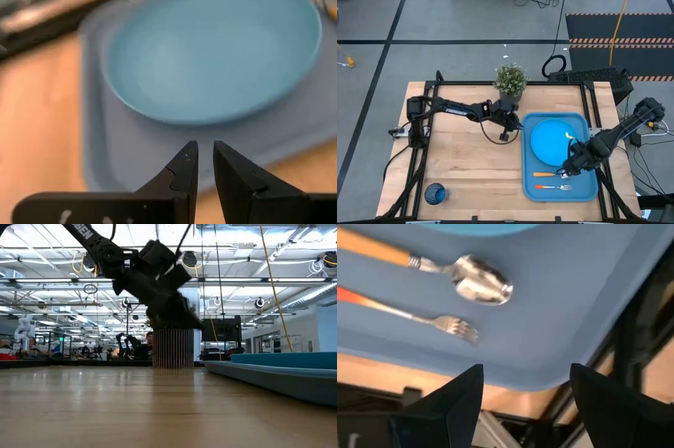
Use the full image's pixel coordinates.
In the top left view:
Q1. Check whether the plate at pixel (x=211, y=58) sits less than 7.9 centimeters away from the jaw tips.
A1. no

